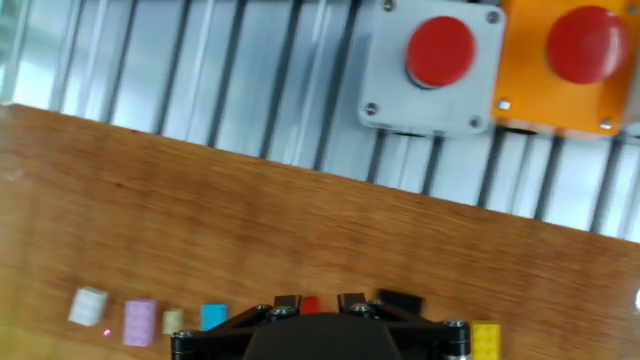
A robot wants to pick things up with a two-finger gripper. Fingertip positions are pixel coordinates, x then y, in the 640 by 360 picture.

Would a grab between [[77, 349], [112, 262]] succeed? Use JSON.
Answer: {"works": true}

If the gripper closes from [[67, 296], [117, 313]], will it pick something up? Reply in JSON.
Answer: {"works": true}

